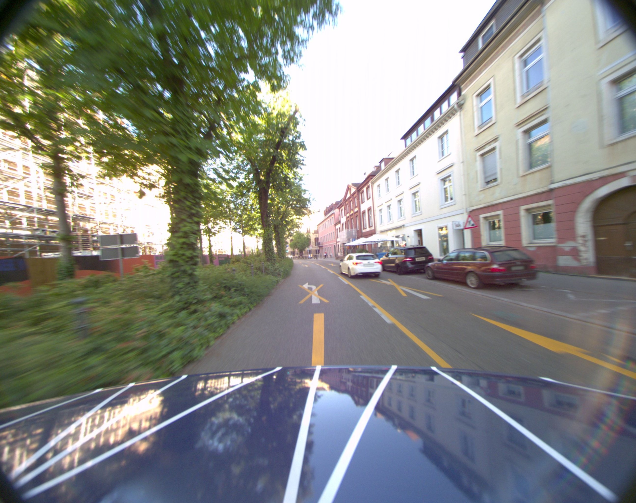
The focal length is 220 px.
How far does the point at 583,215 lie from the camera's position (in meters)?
8.03

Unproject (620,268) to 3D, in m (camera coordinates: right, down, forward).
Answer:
(9.92, 0.49, 7.36)

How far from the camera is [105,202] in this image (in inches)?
882

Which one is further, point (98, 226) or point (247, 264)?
point (98, 226)

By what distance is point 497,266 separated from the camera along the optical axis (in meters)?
7.13

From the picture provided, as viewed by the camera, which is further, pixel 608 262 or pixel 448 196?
pixel 448 196

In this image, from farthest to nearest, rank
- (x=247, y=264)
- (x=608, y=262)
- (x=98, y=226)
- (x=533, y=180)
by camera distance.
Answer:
(x=98, y=226) → (x=247, y=264) → (x=533, y=180) → (x=608, y=262)

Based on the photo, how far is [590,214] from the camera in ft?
26.0

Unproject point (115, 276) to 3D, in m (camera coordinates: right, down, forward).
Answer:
(-9.73, 1.08, 10.66)

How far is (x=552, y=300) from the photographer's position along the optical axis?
20.4 feet

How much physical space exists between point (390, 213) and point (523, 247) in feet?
50.7

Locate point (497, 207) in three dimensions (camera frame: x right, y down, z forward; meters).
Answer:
(9.41, -2.45, 11.77)

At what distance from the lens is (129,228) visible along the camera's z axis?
25350 mm

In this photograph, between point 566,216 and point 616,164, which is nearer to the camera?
point 616,164

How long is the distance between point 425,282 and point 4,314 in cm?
1243

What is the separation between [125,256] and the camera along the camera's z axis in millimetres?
9472

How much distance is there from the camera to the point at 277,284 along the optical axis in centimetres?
1100

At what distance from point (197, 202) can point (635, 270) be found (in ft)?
42.2

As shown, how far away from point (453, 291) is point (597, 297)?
3.51 metres

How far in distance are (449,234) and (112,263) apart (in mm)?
19710

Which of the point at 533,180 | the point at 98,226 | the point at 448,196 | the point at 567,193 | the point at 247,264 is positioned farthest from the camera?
the point at 98,226

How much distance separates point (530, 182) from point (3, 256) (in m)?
32.1

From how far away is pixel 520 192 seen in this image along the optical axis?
34.3 ft
